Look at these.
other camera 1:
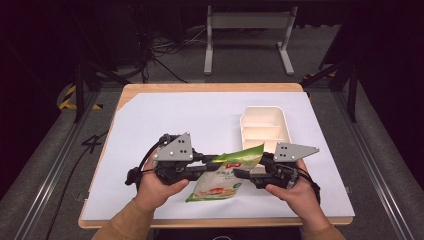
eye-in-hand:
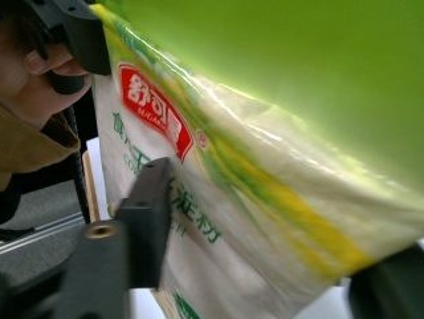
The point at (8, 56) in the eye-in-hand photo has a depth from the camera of 19.5 cm.
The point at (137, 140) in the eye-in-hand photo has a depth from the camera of 13.0 cm.
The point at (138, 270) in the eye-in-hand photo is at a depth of 7.7 cm.
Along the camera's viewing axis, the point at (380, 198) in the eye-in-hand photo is 6.3 cm out.
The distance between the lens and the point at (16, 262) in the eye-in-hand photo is 125.5 cm.
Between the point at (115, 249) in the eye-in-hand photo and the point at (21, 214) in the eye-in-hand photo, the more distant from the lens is the point at (21, 214) in the eye-in-hand photo.
